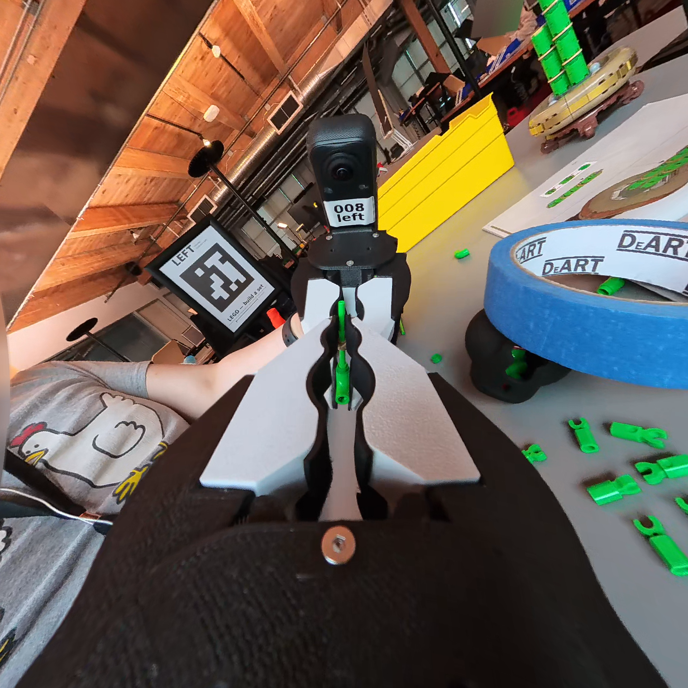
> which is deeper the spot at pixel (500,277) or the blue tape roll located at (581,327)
the spot at pixel (500,277)
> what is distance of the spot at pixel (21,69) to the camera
approximately 219.4 cm
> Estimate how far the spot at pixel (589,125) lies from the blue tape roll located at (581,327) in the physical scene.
approximately 37.7 cm
